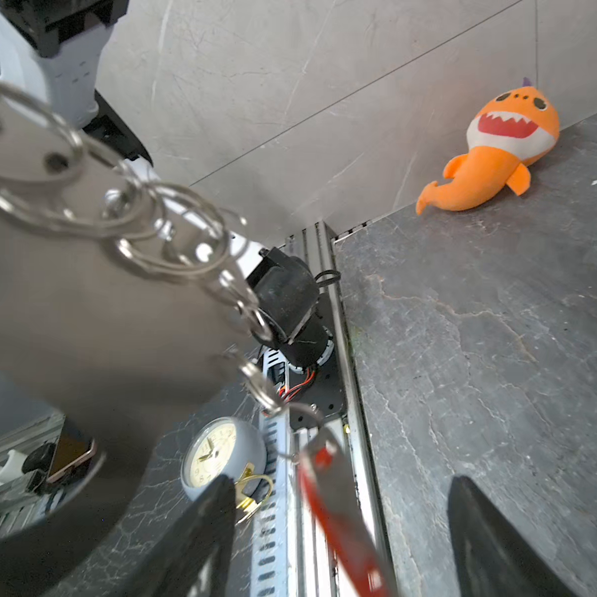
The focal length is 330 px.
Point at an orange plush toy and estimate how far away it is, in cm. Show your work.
Location: (514, 129)
Edge pixels: (467, 142), (529, 186)
Apparent size = sqrt((529 - 467)**2 + (186 - 142)**2) = 76 px
Actual size ~ 11.2 cm
Depth = focal length * actual size / apparent size = 330 * 11.2 / 76 = 48.6 cm
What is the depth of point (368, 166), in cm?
64.1
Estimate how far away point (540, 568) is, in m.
0.06
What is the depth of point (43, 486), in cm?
48.9
